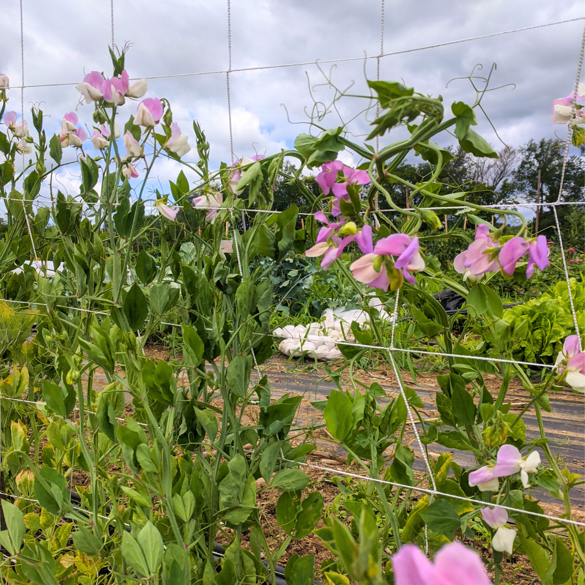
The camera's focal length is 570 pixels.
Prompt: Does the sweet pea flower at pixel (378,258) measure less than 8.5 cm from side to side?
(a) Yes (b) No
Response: a

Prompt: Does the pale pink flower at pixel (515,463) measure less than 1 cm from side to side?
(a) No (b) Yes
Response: a

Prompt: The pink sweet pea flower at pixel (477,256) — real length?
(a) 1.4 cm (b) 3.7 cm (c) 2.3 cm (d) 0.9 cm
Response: b

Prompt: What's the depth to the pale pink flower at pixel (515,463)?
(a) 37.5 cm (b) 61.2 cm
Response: a

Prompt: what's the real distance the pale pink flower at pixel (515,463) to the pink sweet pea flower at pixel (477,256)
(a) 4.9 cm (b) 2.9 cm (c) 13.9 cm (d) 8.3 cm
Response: c

